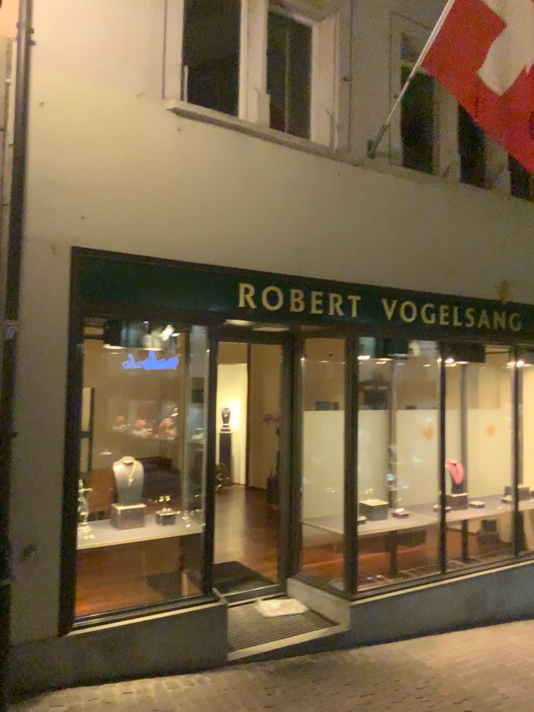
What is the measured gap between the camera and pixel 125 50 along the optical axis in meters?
4.05

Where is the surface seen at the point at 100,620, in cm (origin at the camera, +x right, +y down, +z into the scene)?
(-109, 178, 387)

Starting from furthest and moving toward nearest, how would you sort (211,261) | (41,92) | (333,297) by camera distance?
(333,297) → (211,261) → (41,92)

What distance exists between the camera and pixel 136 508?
455 centimetres

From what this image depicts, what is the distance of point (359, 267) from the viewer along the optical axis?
4996 millimetres

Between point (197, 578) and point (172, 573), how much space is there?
0.24 metres

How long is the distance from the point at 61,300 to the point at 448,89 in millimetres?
3212

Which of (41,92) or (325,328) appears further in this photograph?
(325,328)

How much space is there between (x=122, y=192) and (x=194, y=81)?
3.47 ft

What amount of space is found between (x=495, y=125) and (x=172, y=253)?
8.02 feet

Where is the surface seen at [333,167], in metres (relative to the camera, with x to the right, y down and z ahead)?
(0.57, -1.53, 4.98)

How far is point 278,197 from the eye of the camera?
470 centimetres

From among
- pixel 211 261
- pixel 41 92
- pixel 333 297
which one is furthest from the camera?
pixel 333 297

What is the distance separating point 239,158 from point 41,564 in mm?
3156

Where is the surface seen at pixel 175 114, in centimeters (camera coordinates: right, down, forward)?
(-65, -168, 425)

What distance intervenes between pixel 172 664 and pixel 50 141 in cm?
358

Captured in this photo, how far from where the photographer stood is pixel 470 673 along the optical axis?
454 centimetres

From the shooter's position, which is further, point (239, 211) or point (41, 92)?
point (239, 211)

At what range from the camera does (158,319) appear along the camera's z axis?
424 cm

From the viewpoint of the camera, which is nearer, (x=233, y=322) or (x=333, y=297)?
(x=233, y=322)

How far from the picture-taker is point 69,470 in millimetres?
3768

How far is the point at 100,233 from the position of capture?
12.9 feet

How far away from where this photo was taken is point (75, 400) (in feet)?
12.5
